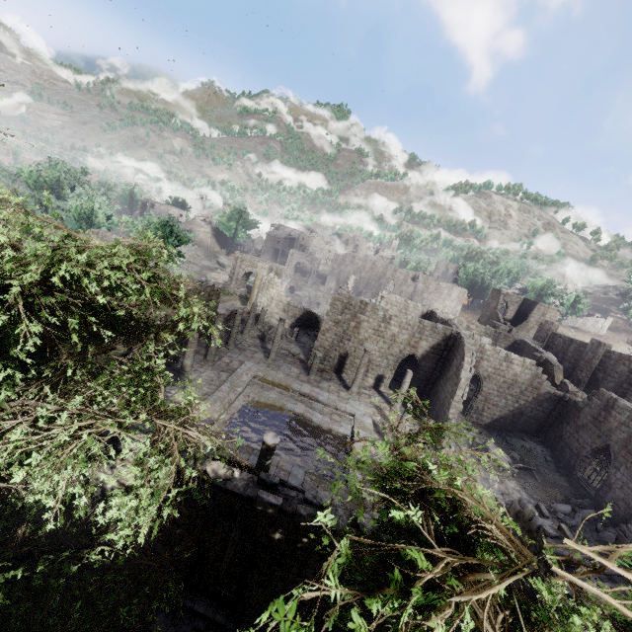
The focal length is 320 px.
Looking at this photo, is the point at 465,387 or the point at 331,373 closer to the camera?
the point at 465,387

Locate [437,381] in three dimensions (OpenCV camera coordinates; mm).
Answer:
(9739, 5244, 25234)

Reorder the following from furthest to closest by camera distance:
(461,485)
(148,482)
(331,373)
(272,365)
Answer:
(331,373) → (272,365) → (148,482) → (461,485)

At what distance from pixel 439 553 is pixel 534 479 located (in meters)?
25.7

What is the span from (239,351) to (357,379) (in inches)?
384

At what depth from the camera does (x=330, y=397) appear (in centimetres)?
2245

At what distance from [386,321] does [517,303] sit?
31.3 m

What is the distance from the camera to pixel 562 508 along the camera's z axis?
18.3 meters

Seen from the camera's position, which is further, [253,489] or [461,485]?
[253,489]

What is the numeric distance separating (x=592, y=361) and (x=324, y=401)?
27.1 m

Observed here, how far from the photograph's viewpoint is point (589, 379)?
30406 mm

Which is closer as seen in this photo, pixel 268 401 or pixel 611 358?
pixel 268 401

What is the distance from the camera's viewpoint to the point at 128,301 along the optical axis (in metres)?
7.27

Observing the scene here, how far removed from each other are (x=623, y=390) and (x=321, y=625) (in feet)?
111

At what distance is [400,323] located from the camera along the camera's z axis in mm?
25922

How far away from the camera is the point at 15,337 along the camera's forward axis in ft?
12.7

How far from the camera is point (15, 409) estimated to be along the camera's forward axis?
4.61 metres

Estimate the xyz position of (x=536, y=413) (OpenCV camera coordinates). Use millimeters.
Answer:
(17876, 7878, 25594)

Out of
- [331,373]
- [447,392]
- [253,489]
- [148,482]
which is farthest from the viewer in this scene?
[331,373]

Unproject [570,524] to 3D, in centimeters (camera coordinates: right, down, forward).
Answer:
(1403, 1153, 1744)

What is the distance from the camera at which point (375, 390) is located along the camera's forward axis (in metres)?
26.9

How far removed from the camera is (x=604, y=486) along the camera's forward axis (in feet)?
63.4

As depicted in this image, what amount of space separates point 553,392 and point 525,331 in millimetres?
18667
